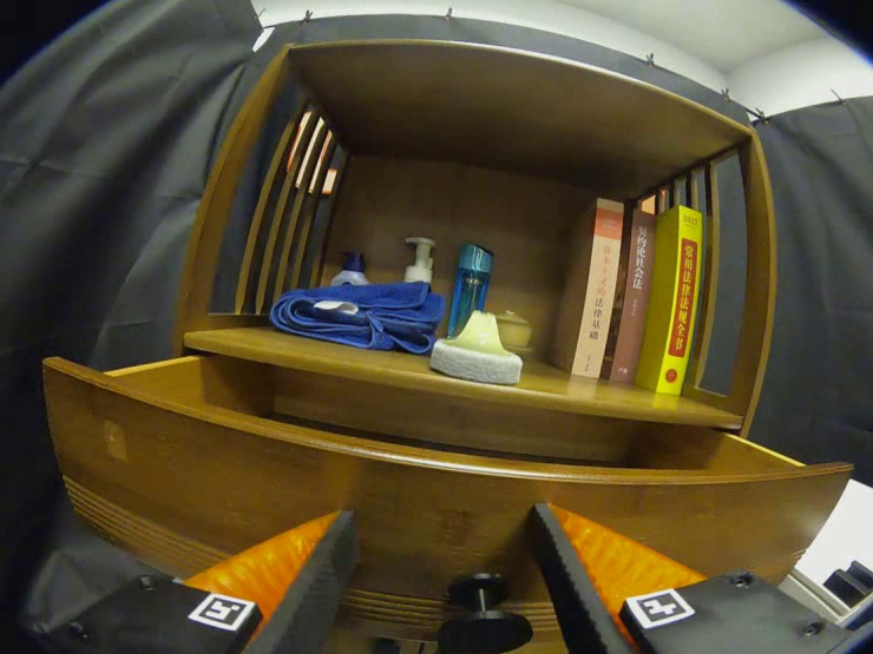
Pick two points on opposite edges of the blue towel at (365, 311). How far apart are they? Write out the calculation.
Actual size ~ 19.1 cm
Endpoints: (276, 302), (440, 320)
Apparent size = sqrt((440 - 276)**2 + (320 - 302)**2) = 165 px
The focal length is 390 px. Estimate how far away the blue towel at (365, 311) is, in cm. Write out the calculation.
Distance = focal length * actual size / apparent size = 390 * 19.1 / 165 = 45.1 cm
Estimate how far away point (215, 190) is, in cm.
27.9
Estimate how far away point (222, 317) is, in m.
0.360
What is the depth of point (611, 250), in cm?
47.2
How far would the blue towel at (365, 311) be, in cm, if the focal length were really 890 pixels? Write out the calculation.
Distance = focal length * actual size / apparent size = 890 * 19.1 / 165 = 103.0 cm
